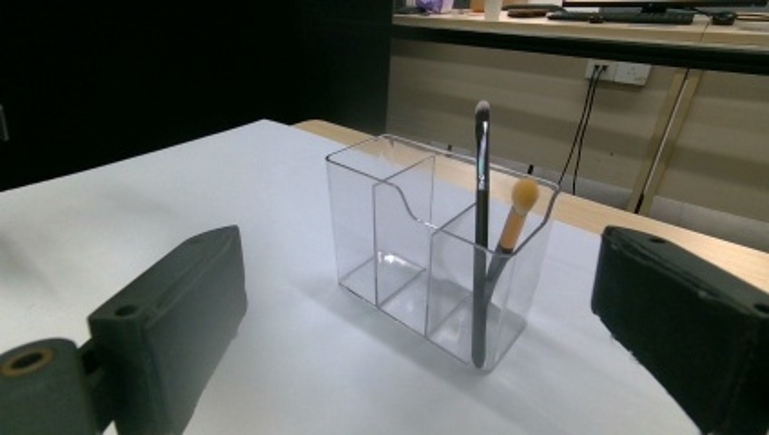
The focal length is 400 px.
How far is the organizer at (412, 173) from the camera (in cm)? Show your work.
Real span ≈ 13.2 cm
Edge pixels: (332, 222), (538, 282)
Span in the image = sqrt((538 - 332)^2 + (282 - 222)^2) = 215 px
Distance = focal length * real span / span in the image = 400 * 13.2 / 215 = 24.6 cm
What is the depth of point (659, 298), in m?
0.064
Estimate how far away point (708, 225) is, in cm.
147.6
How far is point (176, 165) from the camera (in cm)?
48.8
